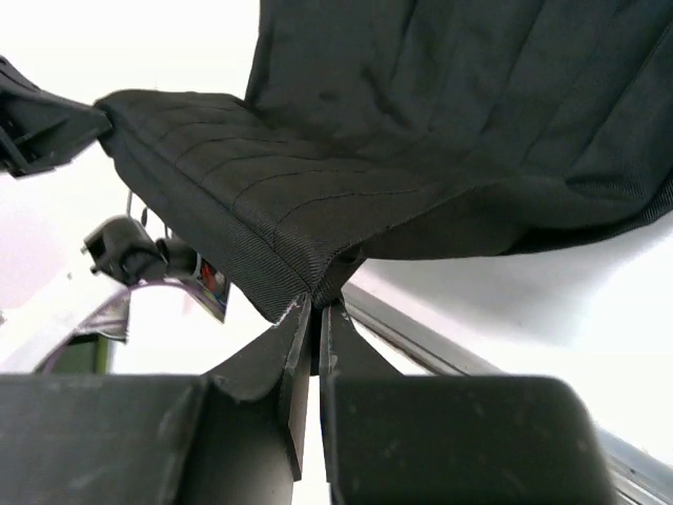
the depth at the spot at [626, 278], in centimeters?

25.7

Please compare the spot at [650, 42] and the spot at [618, 476] and say which is nearer to the camera.

spot at [650, 42]

Please tell me the depth of the spot at [31, 26] as seen from the camera. (in centimeters)

62.2

